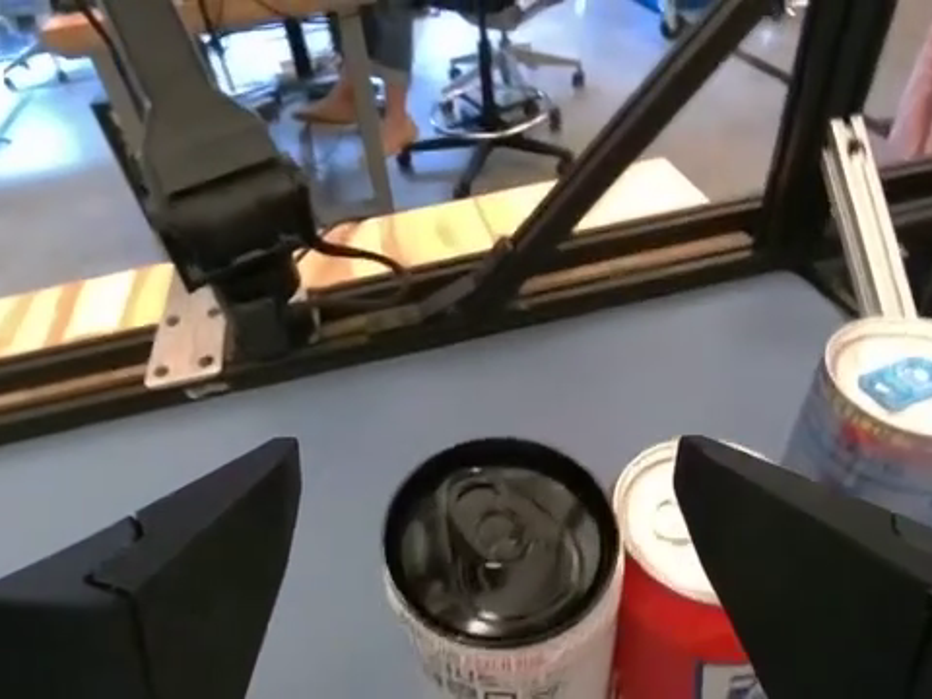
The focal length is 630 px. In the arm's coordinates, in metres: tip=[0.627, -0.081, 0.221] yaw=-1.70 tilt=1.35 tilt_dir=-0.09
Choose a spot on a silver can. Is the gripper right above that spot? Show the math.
Silver can: at (503, 564)
Going straight down, the gripper lands at: (506, 606)
Offset right in the image: about 0.000 m
Offset up in the image: about 0.009 m
Image right, in the arm's axes = (cos(yaw), sin(yaw)) = (cos(-1.70), sin(-1.70)) = (-0.129, -0.992)
Image up, in the arm's axes = (-sin(yaw), cos(yaw)) = (0.992, -0.129)
Move = offset right * image right + offset up * image up = 0.000 * (-0.129, -0.992) + 0.009 * (0.992, -0.129) = (0.009, -0.001) m
Goal = tip + move = (0.627, -0.081) + (0.009, -0.001) = (0.636, -0.082) m
Distance to move = sqrt(0.009^2 + (-0.001)^2) = 0.009 m
Lined up (within 0.02 m)? 0.009 < 0.02, so yes
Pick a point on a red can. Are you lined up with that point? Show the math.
Red can: at (678, 581)
Going straight down, the gripper lands at: (506, 606)
Offset right in the image: about 0.044 m
Offset up in the image: about 0.022 m
Image right, in the arm's axes = (cos(yaw), sin(yaw)) = (cos(-1.70), sin(-1.70)) = (-0.129, -0.992)
Image up, in the arm's axes = (-sin(yaw), cos(yaw)) = (0.992, -0.129)
Move = offset right * image right + offset up * image up = 0.044 * (-0.129, -0.992) + 0.022 * (0.992, -0.129) = (0.016, -0.046) m
Goal = tip + move = (0.627, -0.081) + (0.016, -0.046) = (0.643, -0.127) m
Distance to move = sqrt(0.016^2 + (-0.046)^2) = 0.049 m
Lined up (within 0.02 m)? 0.049 >= 0.02, so no
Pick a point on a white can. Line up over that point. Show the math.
White can: at (899, 420)
Going straight down, the gripper lands at: (506, 606)
Offset right in the image: about 0.115 m
Offset up in the image: about 0.055 m
Image right, in the arm's axes = (cos(yaw), sin(yaw)) = (cos(-1.70), sin(-1.70)) = (-0.129, -0.992)
Image up, in the arm's axes = (-sin(yaw), cos(yaw)) = (0.992, -0.129)
Move = offset right * image right + offset up * image up = 0.115 * (-0.129, -0.992) + 0.055 * (0.992, -0.129) = (0.040, -0.121) m
Goal = tip + move = (0.627, -0.081) + (0.040, -0.121) = (0.667, -0.202) m
Distance to move = sqrt(0.040^2 + (-0.121)^2) = 0.127 m
Lined up before the move (within 0.02 m)? 0.127 >= 0.02, so no
